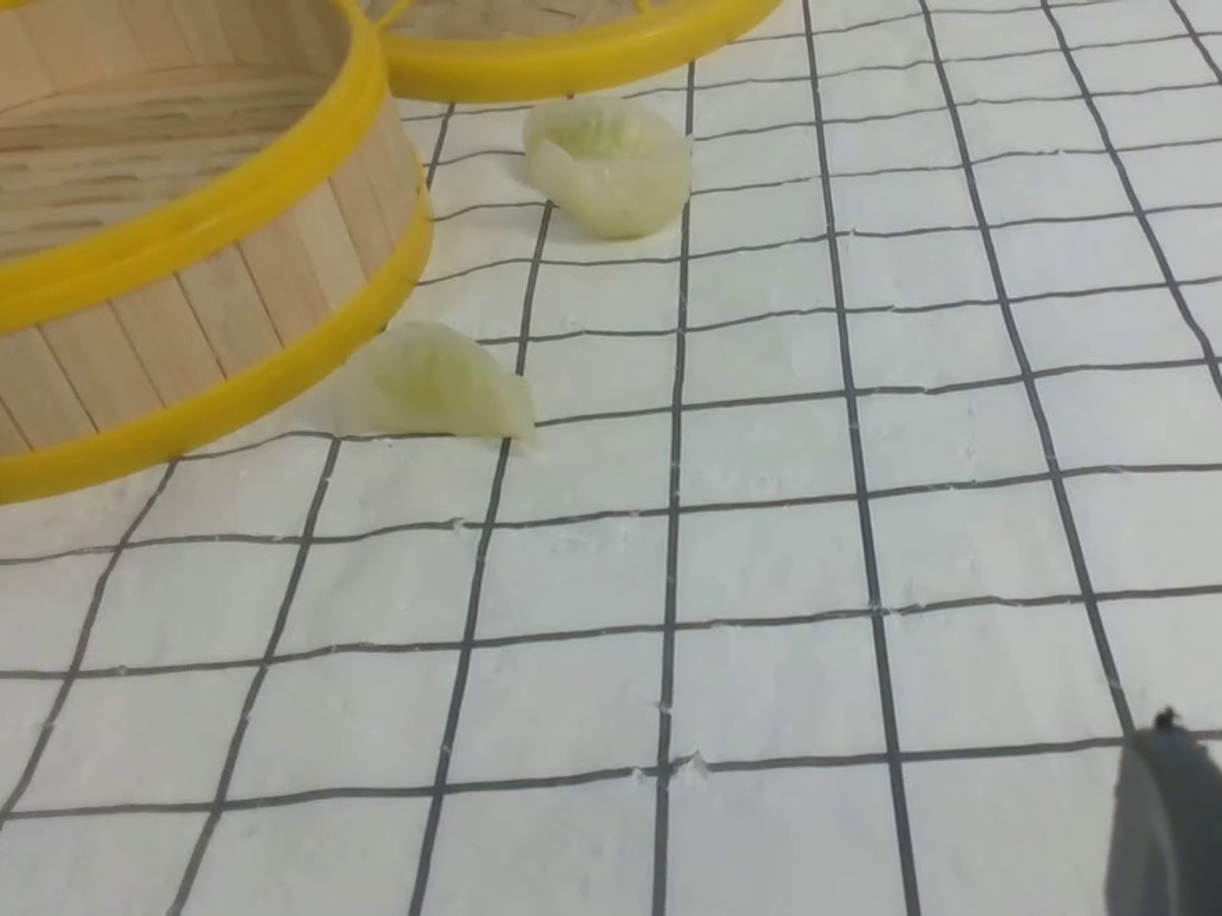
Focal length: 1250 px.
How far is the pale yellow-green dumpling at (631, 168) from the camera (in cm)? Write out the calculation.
True span ≈ 5.6 cm
Opposite edges: (529, 168), (689, 168)
Span in pixels = 689 - 529 = 160 px
Depth = focal length × true span / span in pixels = 1250 × 5.6 / 160 = 43.8 cm
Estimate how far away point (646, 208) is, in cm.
43.1
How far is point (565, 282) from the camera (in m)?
0.420
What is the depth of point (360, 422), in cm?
36.8
